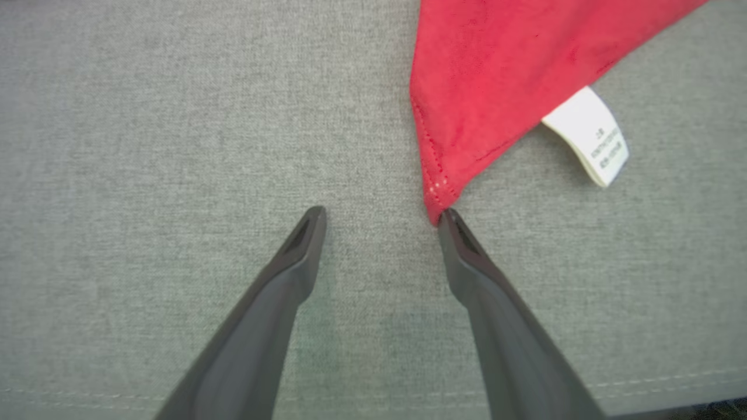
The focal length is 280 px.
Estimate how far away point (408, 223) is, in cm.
10.5
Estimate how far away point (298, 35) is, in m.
0.12
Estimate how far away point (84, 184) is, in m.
0.11
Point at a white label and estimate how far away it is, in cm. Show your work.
Location: (589, 137)
Edge pixels: (564, 102), (621, 168)
Span in pixels = √((621 − 564)² + (168 − 102)²) = 87 px
Actual span ≈ 3.2 cm
Distance = focal length × actual span ÷ span in pixels = 280 × 3.2 ÷ 87 = 10.3 cm
